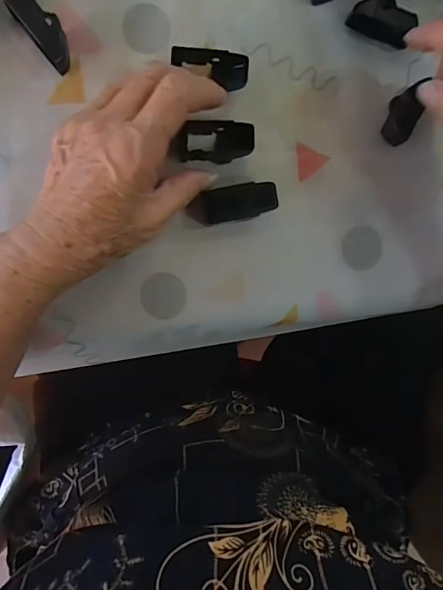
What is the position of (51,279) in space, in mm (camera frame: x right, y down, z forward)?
(-96, -9, 235)

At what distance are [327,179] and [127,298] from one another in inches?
6.49

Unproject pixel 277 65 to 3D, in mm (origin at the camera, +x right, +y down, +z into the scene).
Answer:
(39, -159, 296)

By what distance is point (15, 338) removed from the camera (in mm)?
244

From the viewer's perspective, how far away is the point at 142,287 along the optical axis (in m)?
0.29

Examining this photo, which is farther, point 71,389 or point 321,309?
point 71,389

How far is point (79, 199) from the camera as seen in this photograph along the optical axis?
229 millimetres

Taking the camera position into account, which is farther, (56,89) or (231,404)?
(231,404)

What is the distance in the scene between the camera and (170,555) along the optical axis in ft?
0.71

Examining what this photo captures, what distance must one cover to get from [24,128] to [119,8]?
0.334 ft

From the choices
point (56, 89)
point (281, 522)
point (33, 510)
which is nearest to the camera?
point (281, 522)

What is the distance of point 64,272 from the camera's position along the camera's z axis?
9.34 inches

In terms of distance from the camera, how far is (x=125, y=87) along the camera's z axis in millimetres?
236

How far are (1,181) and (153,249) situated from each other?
0.355 feet

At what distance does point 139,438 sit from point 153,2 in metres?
0.32

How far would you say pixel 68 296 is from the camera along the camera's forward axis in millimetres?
278

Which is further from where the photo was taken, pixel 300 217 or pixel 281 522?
pixel 300 217

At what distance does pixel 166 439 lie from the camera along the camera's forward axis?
33.0 cm

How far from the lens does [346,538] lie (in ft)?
0.81

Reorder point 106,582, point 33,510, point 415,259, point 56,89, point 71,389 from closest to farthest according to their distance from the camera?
1. point 106,582
2. point 56,89
3. point 415,259
4. point 33,510
5. point 71,389

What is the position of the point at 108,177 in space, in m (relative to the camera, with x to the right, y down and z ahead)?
(-0.060, -0.062, 0.223)

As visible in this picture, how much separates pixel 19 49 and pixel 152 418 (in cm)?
29.3

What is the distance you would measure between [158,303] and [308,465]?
0.551 feet
